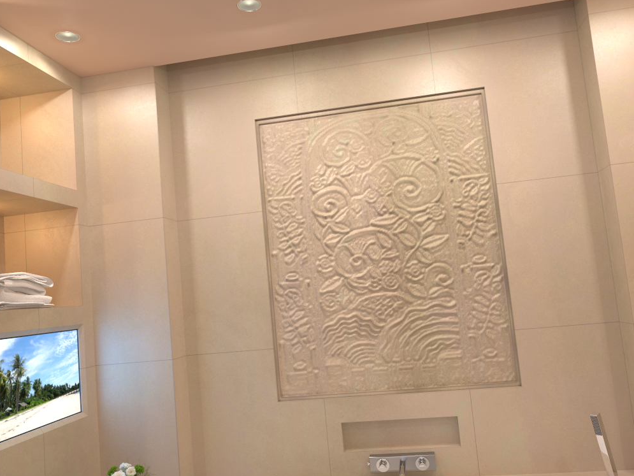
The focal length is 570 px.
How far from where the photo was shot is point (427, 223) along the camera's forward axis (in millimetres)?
2556

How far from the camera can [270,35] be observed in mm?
2452

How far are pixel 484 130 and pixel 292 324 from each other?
1242mm

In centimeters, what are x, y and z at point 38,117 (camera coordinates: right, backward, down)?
(-130, -264, -56)

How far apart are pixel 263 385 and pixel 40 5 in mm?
1781

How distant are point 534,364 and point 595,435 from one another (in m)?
0.37

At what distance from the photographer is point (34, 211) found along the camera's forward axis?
257 cm

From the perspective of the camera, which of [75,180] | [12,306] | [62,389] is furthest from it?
[75,180]

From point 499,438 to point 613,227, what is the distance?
1.00m

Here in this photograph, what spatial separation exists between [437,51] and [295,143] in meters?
0.77

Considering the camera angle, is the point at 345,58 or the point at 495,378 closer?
the point at 495,378

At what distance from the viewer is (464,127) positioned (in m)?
2.57

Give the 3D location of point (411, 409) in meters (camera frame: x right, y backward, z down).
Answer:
(0.41, -2.47, 0.75)

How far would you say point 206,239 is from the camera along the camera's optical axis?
269 cm

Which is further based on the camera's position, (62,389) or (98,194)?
(98,194)

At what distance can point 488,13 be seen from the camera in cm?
257

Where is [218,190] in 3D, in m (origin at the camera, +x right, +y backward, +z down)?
(-0.47, -2.70, -0.23)

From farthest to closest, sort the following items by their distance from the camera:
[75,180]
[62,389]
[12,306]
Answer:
[75,180] > [62,389] > [12,306]

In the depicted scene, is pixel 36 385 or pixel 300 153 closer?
pixel 36 385

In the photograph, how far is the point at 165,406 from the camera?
2.50 meters

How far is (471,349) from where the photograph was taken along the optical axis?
2478 millimetres

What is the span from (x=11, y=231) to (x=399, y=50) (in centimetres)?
198

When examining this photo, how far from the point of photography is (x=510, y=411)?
2405mm
